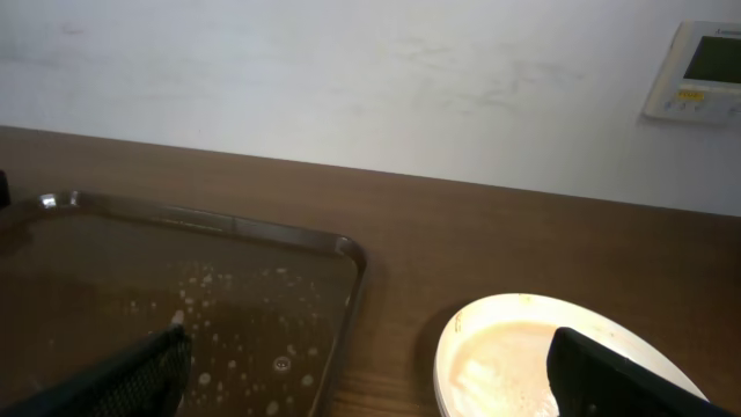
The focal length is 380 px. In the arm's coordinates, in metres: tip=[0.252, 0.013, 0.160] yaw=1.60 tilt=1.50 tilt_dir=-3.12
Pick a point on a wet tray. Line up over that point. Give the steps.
Wet tray: at (114, 261)
Going straight down, the gripper lands: below the picture
Offset right in the picture ~ -0.241 m
Offset up in the picture ~ 0.235 m
Picture right, in the arm's axes = (cos(yaw), sin(yaw)) = (cos(1.60), sin(1.60)) = (-0.029, 1.000)
Picture up, in the arm's axes = (-sin(yaw), cos(yaw)) = (-1.000, -0.029)
Move = offset right * picture right + offset up * picture up = -0.241 * (-0.029, 1.000) + 0.235 * (-1.000, -0.029) = (-0.228, -0.248) m
Goal = tip + move = (0.252, 0.013) + (-0.228, -0.248) = (0.024, -0.235) m
Length of the move = sqrt((-0.228)**2 + (-0.248)**2) = 0.337 m
Lined up to begin with (within 0.02 m)? 0.337 >= 0.02, so no
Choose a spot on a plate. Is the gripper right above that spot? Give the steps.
Plate: at (490, 375)
Going straight down, the gripper lands: below the picture
Offset right in the picture ~ 0.107 m
Offset up in the picture ~ 0.122 m
Picture right, in the arm's axes = (cos(yaw), sin(yaw)) = (cos(1.60), sin(1.60)) = (-0.029, 1.000)
Picture up, in the arm's axes = (-sin(yaw), cos(yaw)) = (-1.000, -0.029)
Move = offset right * picture right + offset up * picture up = 0.107 * (-0.029, 1.000) + 0.122 * (-1.000, -0.029) = (-0.125, 0.103) m
Goal = tip + move = (0.252, 0.013) + (-0.125, 0.103) = (0.127, 0.116) m
Length of the move = sqrt((-0.125)**2 + 0.103**2) = 0.162 m
Lined up (within 0.02 m)? 0.162 >= 0.02, so no
